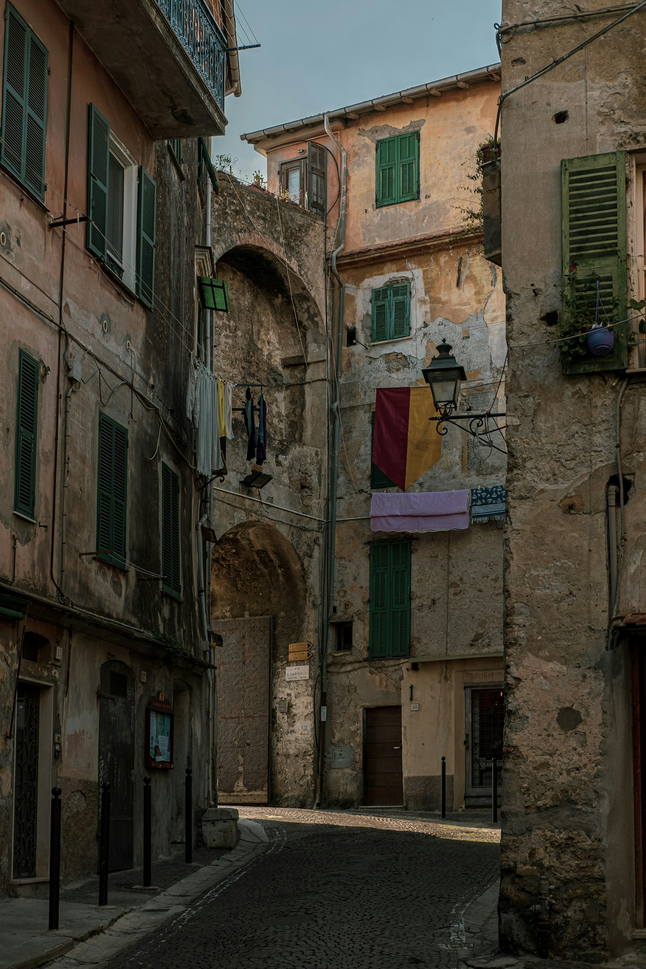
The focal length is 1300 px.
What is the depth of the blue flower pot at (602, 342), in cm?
879.7
